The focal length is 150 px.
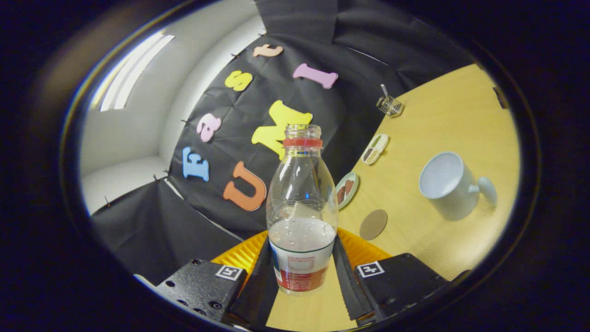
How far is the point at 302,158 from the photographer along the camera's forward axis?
0.348 feet

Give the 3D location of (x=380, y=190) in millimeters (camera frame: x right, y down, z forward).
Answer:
(272, 72, 459)

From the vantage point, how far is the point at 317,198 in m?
0.101

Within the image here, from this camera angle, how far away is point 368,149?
717 mm

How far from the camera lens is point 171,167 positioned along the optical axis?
44.91 inches

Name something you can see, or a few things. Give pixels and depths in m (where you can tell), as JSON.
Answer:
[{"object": "bottle", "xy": [302, 212], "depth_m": 0.099}, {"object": "white mug", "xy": [449, 184]}, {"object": "round coaster", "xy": [373, 224], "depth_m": 0.372}, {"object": "light wooden table", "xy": [442, 115]}, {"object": "little wire holder", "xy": [389, 105]}, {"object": "long ceiling light", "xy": [131, 69]}]

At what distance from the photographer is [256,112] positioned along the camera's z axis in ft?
3.032

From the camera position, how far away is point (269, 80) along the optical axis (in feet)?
2.903

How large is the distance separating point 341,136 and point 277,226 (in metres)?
0.819

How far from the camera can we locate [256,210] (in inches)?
38.27

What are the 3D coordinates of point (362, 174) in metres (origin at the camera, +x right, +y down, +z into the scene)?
(0.289, 0.015, 0.654)

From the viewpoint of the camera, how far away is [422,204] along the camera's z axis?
0.250 meters

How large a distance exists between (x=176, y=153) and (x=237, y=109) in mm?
828

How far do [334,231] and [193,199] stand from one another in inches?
52.22

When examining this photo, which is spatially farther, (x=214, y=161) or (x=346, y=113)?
(x=214, y=161)

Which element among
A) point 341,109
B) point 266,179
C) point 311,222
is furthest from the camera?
point 266,179

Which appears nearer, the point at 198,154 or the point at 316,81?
the point at 316,81

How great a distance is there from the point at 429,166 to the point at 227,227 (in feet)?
4.101
